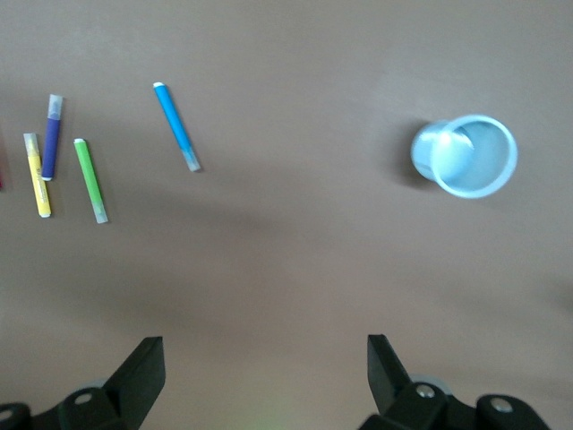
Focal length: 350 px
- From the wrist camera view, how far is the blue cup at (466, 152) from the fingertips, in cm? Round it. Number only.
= 41
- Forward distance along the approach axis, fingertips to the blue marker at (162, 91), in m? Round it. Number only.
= 0.35
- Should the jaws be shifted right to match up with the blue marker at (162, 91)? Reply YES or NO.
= NO
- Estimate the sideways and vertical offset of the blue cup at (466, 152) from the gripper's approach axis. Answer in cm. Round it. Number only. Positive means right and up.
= (25, 11)
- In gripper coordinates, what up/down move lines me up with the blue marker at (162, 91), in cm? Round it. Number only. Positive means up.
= 20
